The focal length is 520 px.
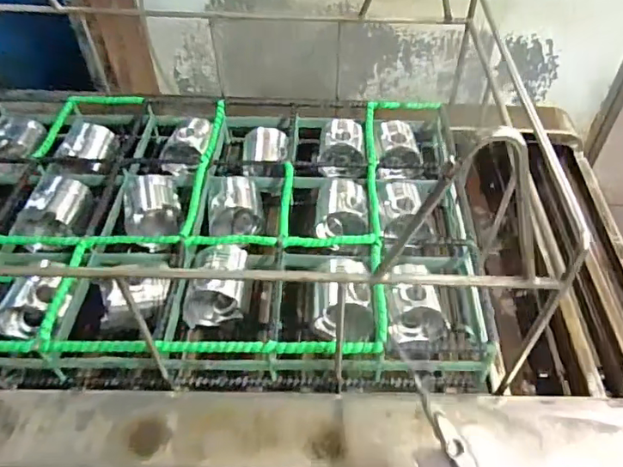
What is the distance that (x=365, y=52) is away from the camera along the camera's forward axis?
1441mm

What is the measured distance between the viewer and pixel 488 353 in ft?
1.984

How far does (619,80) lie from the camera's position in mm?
1444

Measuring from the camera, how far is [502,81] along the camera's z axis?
1448 mm

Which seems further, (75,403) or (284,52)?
(284,52)

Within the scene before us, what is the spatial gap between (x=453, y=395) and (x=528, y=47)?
112.7cm

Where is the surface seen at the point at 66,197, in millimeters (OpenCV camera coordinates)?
(-364, -58, 800)

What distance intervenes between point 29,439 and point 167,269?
231mm

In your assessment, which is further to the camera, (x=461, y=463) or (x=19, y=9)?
(x=19, y=9)

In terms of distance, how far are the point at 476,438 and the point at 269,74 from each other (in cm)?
119.5

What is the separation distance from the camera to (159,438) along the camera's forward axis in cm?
61.6

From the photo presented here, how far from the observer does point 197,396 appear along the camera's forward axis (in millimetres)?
648

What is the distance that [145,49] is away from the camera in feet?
3.715

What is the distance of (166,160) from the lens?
88.7 cm

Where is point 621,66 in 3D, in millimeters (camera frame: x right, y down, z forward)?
(903, -485, 1403)

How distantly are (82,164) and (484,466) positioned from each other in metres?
0.723

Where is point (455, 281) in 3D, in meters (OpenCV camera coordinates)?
(0.131, 0.042, 0.464)

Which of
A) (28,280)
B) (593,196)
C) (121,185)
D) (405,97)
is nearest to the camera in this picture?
(28,280)

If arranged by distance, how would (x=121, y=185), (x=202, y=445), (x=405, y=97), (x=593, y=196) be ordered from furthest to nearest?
(x=405, y=97) > (x=593, y=196) > (x=121, y=185) > (x=202, y=445)

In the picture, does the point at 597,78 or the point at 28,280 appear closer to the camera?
the point at 28,280

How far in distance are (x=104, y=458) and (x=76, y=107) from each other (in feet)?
1.917

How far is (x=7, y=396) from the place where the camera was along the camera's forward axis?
2.109 feet
